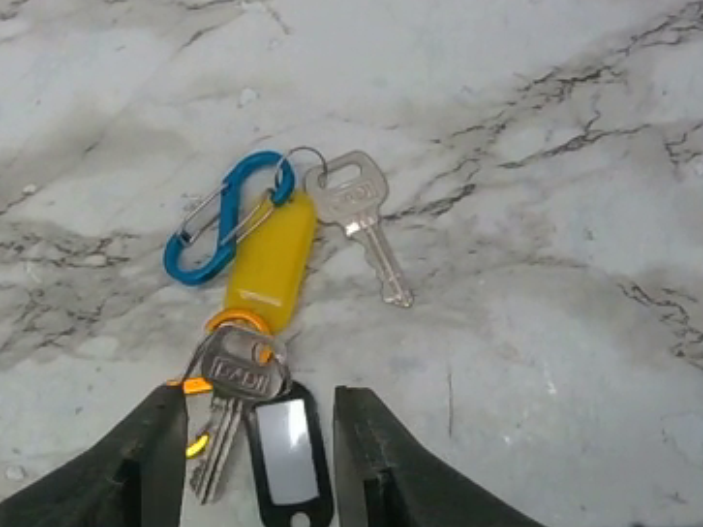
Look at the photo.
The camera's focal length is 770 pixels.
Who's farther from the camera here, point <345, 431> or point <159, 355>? Point <159, 355>.
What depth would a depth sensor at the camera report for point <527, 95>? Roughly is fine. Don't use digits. Twenty-five centimetres.
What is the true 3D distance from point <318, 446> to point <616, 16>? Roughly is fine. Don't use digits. Seventeen centimetres.
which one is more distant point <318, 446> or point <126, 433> Point <318, 446>.
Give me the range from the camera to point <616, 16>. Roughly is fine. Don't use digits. Twenty-six centimetres.
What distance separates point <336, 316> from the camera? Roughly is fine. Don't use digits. Twenty-four centimetres.
